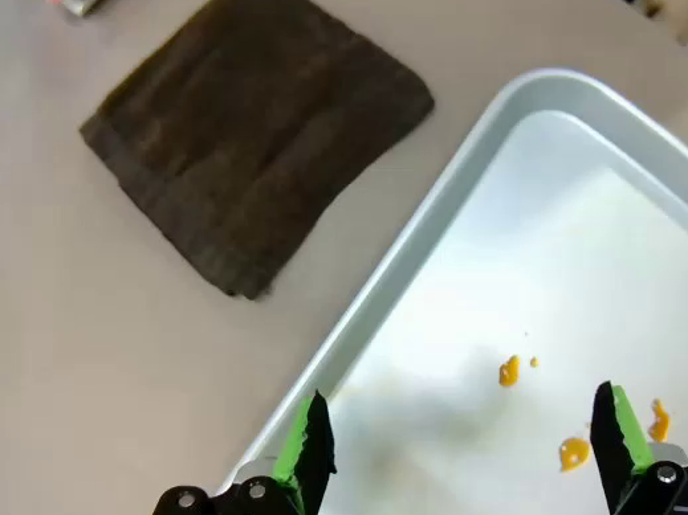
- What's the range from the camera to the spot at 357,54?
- 26.3 cm.
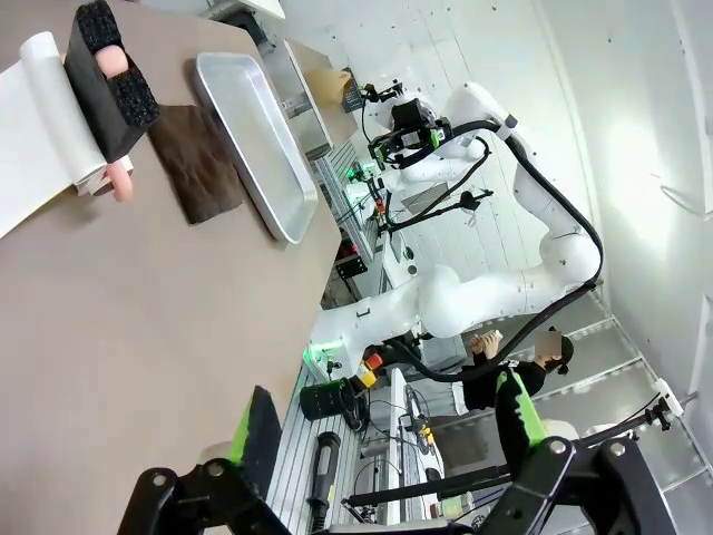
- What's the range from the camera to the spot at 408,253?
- 326.2 cm.
